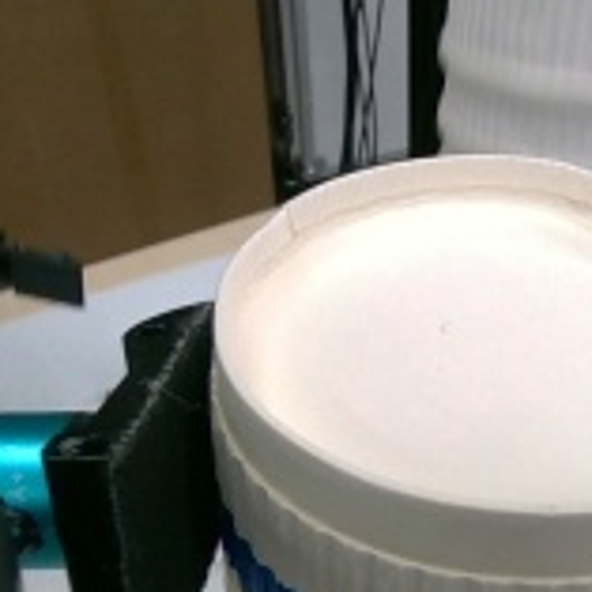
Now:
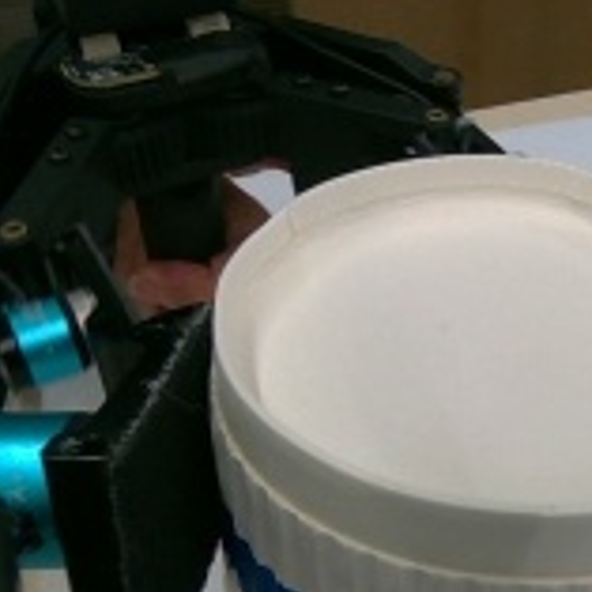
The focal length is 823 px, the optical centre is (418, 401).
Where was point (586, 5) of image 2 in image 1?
[238, 107]
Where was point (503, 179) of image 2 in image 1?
moved
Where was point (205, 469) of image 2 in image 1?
on the gripper
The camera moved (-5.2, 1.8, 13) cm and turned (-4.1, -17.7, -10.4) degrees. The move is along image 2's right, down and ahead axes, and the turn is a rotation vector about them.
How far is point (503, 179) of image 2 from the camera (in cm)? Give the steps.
In image 1: it moved, so can't triangulate
Depth by eye ≈ 9.8 cm
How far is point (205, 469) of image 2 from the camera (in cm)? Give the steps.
In image 1: it moves with the camera, so can't triangulate
Depth by eye ≈ 8.7 cm
